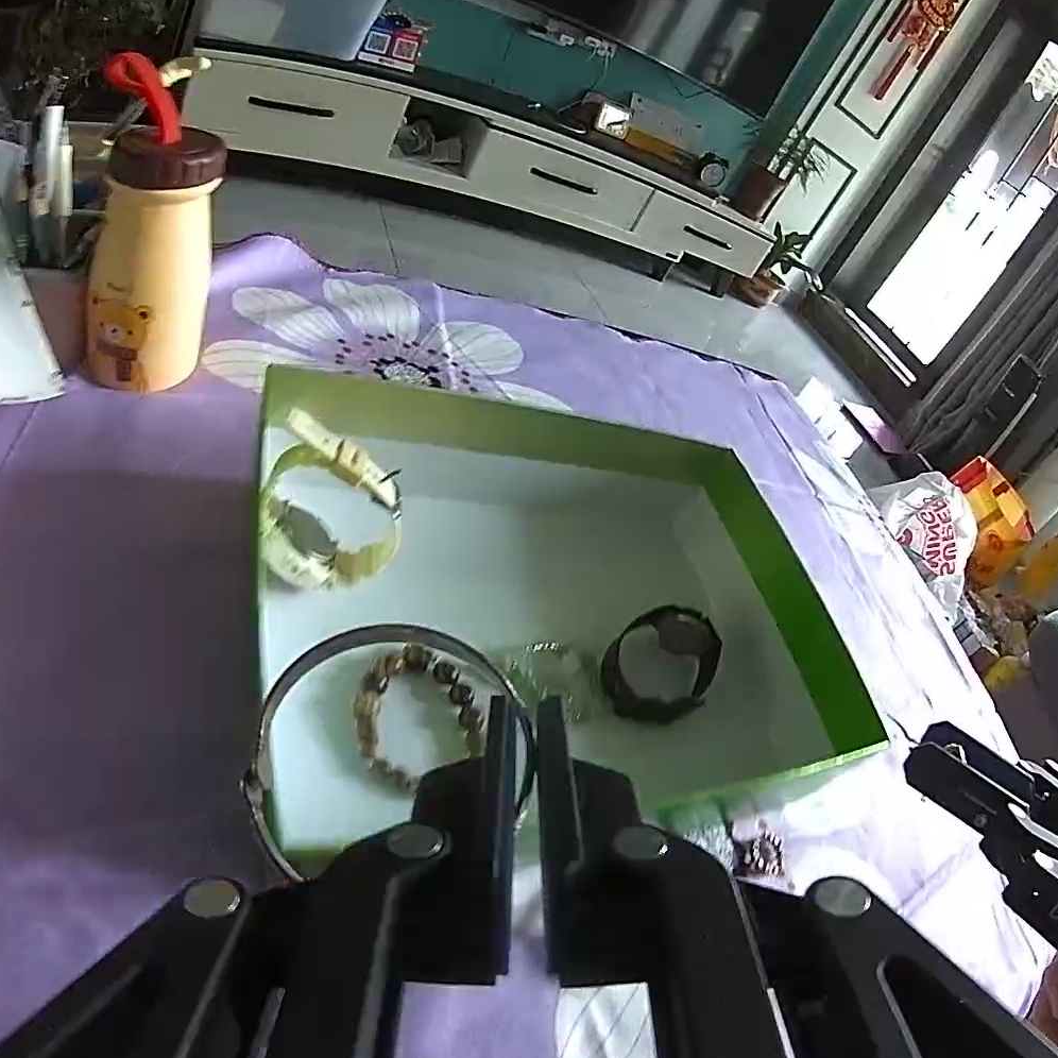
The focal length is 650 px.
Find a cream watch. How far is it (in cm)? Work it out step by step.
Location: (300, 548)
Endpoints: (305, 588), (356, 443)
Apparent span = sqrt((356 - 305)**2 + (588 - 443)**2) = 154 px
Physical span ~ 6.5 cm
Depth = focal length * physical span / apparent span = 650 * 6.5 / 154 = 27.4 cm
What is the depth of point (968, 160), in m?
2.049
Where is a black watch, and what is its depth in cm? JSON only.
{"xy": [683, 629], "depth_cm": 34.1}
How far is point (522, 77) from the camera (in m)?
1.689
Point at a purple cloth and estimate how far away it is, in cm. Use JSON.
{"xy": [22, 749], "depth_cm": 18.1}
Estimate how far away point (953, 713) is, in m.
0.445
